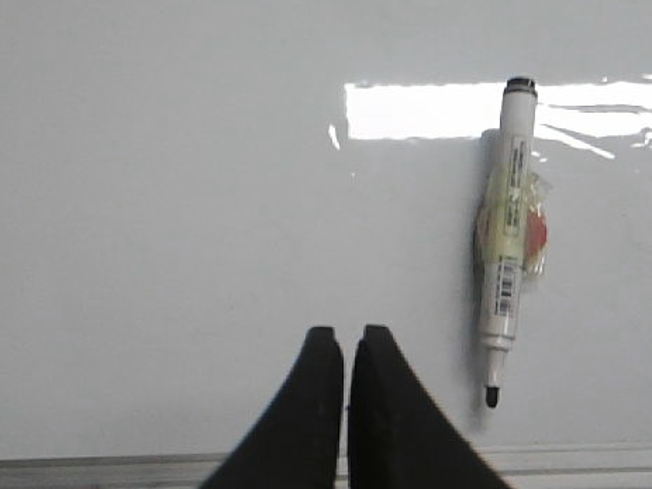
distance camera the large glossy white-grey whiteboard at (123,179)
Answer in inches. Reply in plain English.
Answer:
From the lens, the large glossy white-grey whiteboard at (123,179) is about 12.1 inches away.
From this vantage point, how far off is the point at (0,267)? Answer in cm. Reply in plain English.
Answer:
From the viewpoint of this photo, the point at (0,267) is 29.8 centimetres away.
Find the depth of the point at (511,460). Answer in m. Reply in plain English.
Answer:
From where the picture was taken, the point at (511,460) is about 0.288 metres away.
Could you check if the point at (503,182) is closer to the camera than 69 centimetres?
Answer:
Yep.
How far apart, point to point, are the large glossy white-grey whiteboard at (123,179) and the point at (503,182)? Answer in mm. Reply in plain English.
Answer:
As the crow flies, the large glossy white-grey whiteboard at (123,179) to the point at (503,182) is 165 millimetres.
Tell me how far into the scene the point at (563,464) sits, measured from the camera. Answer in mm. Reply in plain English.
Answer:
The point at (563,464) is at a depth of 288 millimetres.
